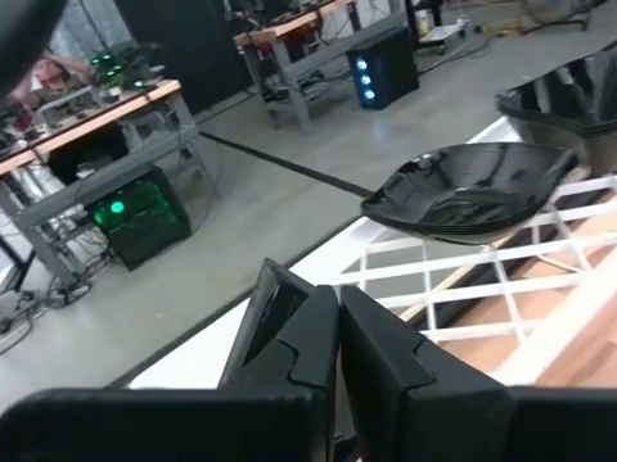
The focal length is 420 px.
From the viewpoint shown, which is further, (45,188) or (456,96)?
(456,96)

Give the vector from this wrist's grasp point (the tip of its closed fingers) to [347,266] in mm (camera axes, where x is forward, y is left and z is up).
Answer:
(154, -17, -2)

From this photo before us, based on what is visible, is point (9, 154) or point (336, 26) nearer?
point (9, 154)

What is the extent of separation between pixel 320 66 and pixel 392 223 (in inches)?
126.37

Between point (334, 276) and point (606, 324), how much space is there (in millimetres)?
229

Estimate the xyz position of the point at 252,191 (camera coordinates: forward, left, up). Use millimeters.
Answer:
(2766, 372, 259)

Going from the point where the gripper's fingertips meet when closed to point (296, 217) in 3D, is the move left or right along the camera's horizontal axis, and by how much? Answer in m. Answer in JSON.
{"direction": "left", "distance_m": 0.076}

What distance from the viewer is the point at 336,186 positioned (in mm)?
2440

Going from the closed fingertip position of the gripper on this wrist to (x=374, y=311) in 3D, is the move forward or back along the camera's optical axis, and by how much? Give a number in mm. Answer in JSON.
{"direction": "back", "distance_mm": 21}

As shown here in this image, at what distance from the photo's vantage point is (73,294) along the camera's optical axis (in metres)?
2.369

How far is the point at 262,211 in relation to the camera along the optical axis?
2488 mm

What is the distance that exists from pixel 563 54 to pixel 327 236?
2.301 metres

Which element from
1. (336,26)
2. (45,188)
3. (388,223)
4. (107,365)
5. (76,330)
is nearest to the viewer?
(388,223)

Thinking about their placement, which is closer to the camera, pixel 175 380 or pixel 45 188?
pixel 175 380

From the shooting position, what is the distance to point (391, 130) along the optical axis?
2.859 meters

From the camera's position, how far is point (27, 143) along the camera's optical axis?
2.335 metres

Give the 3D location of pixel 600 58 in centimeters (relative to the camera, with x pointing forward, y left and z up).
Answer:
(27.6, -19.3, 11.4)

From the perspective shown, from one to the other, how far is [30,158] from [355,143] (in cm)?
196.8

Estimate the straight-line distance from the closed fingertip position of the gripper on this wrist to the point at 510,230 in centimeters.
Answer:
13.3

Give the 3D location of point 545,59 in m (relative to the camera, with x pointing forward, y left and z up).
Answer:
(2.983, -1.691, 1.223)

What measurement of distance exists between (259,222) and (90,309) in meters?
1.017

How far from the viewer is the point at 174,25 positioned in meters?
3.632

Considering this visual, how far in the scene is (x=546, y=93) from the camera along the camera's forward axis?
291mm

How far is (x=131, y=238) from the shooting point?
234.9 cm

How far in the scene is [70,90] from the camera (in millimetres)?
2799

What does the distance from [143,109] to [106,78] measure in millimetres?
446

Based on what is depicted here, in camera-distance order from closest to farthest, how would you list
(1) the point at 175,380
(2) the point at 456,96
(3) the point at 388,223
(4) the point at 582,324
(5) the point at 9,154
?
(4) the point at 582,324 < (1) the point at 175,380 < (3) the point at 388,223 < (5) the point at 9,154 < (2) the point at 456,96
